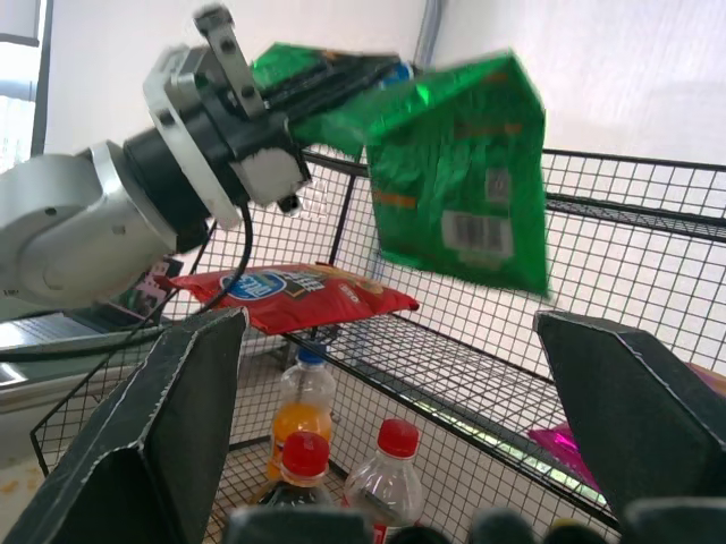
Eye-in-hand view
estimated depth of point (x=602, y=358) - 80 mm
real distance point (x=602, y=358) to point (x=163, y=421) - 73 mm
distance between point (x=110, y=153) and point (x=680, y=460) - 203 mm
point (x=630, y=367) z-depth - 73 mm
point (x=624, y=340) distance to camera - 76 mm
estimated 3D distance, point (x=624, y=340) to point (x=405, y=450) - 271 mm
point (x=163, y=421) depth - 63 mm
